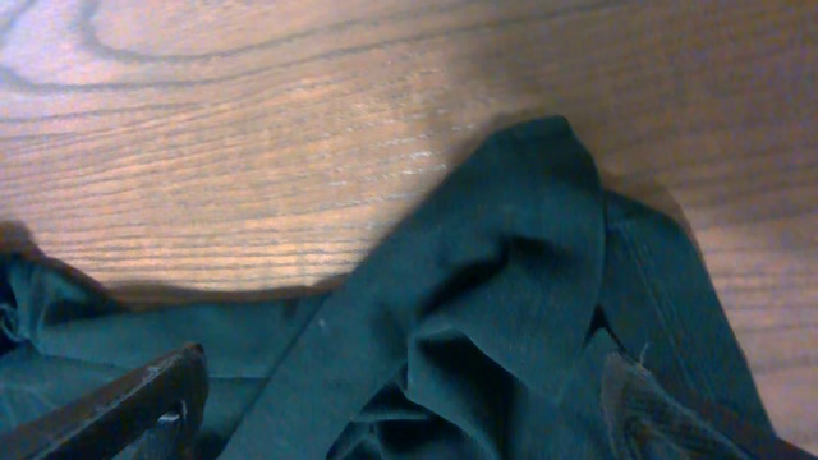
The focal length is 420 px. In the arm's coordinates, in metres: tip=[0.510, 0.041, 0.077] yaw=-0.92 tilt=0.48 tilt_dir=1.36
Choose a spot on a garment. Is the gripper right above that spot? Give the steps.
Garment: at (432, 363)
Spot straight below the gripper: (455, 315)
Gap right in the picture ~ -0.009 m
Gap up in the picture ~ -0.020 m
Picture right, in the arm's axes = (cos(yaw), sin(yaw)) = (cos(-0.92), sin(-0.92)) = (0.606, -0.796)
Picture up, in the arm's axes = (-sin(yaw), cos(yaw)) = (0.796, 0.606)
Move = gap right * picture right + gap up * picture up = -0.009 * (0.606, -0.796) + (-0.020) * (0.796, 0.606) = (-0.021, -0.005) m
Goal = tip + move = (0.510, 0.041) + (-0.021, -0.005) = (0.489, 0.036) m
Length of the move = sqrt((-0.021)**2 + (-0.005)**2) = 0.022 m
Lined up (within 0.02 m)? 0.022 >= 0.02, so no
